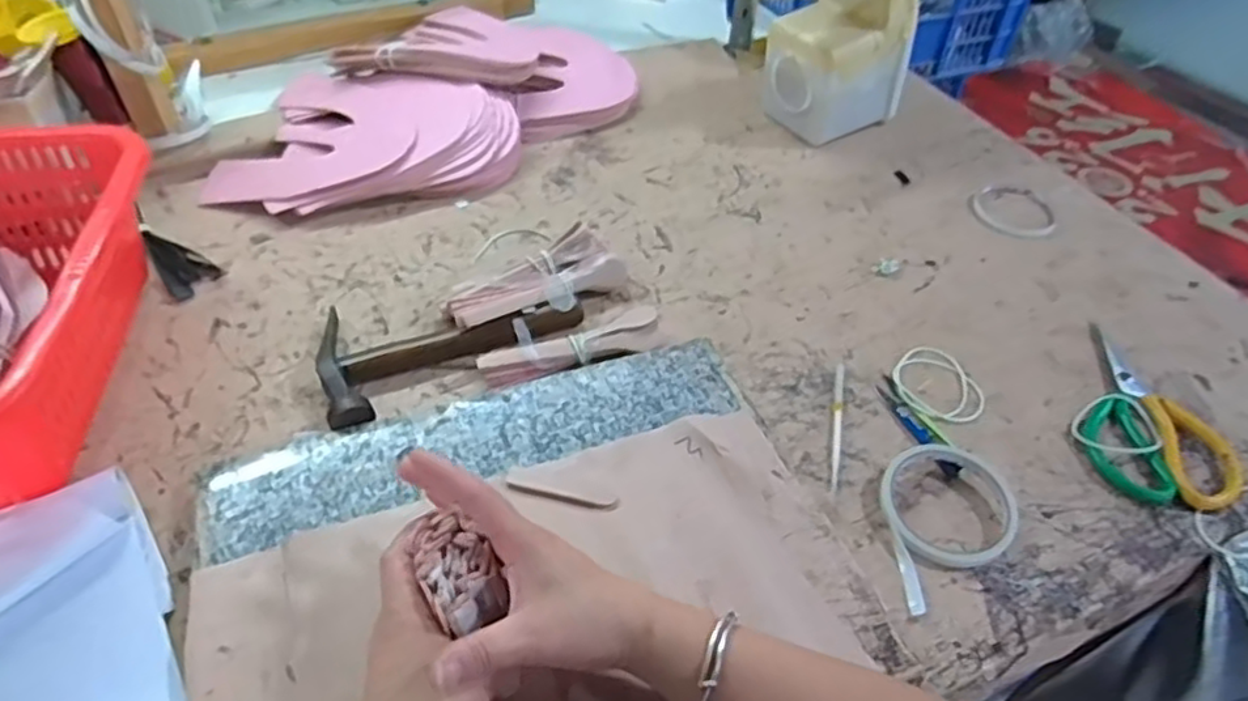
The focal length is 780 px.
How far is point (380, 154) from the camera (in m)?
0.79
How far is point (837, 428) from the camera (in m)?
0.62
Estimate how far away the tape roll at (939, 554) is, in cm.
55.3
